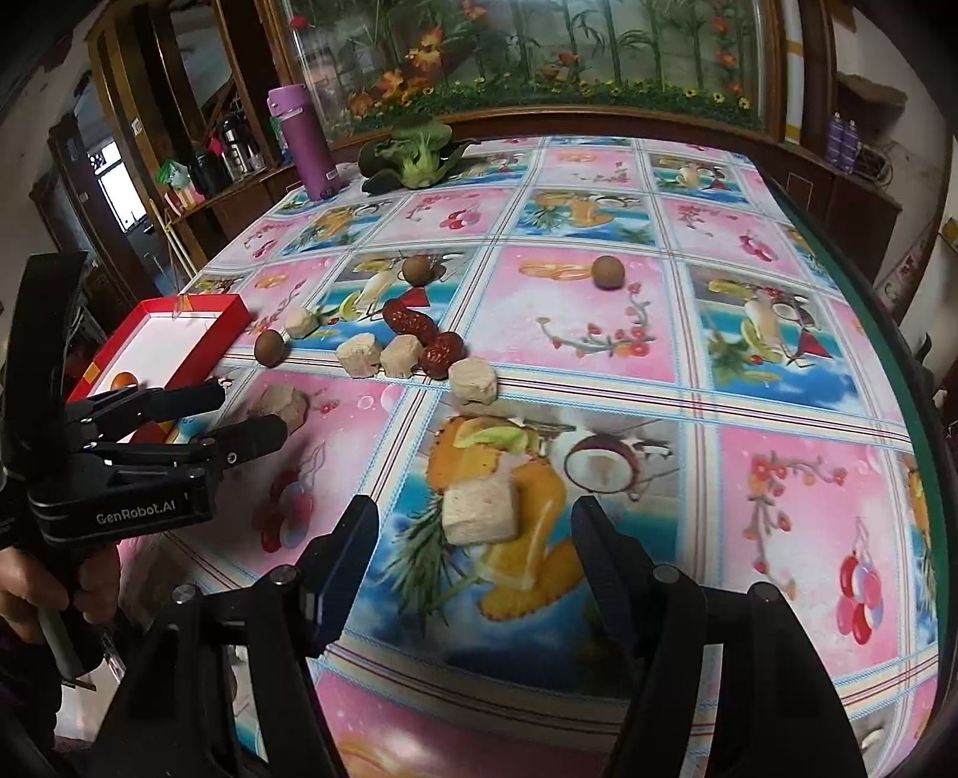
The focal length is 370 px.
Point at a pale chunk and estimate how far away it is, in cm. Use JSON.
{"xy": [357, 355], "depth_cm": 19.4}
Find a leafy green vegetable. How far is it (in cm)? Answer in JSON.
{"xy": [417, 155], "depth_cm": 36.4}
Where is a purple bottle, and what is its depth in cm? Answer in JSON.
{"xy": [300, 125], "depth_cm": 38.6}
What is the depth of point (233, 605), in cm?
6.3
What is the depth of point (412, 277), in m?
0.244
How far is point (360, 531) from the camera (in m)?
0.095
